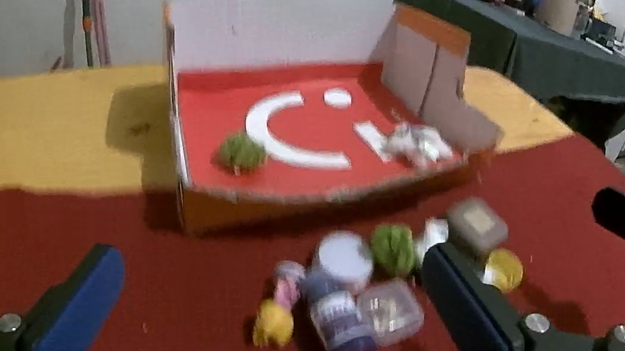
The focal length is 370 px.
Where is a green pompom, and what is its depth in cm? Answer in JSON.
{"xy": [241, 152], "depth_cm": 28.2}
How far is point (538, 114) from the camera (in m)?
0.454
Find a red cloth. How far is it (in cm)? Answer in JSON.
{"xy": [192, 303], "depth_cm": 19.4}
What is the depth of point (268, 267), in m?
0.220
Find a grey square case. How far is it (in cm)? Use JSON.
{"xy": [478, 222], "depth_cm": 23.5}
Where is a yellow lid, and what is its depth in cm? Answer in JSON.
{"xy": [503, 269], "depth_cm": 20.4}
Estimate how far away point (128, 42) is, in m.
1.261
